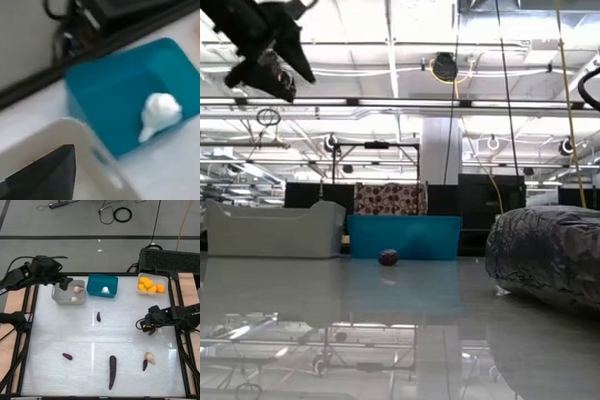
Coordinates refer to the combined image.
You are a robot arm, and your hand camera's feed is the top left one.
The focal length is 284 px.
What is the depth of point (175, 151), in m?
0.41
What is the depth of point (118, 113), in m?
0.41
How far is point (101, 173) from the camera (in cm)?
32.6
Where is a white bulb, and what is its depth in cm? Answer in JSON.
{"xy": [160, 114], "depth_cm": 37.9}
